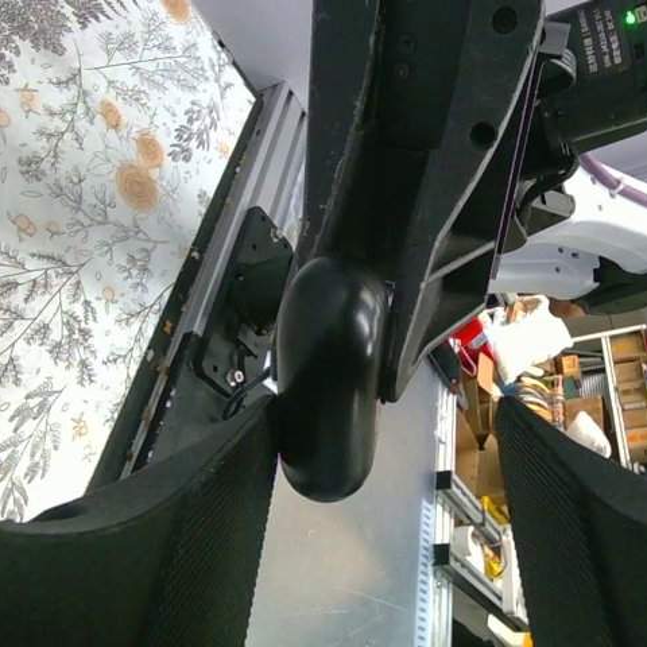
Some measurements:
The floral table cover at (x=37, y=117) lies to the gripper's left.
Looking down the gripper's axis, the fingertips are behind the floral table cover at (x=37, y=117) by 10.5 inches.
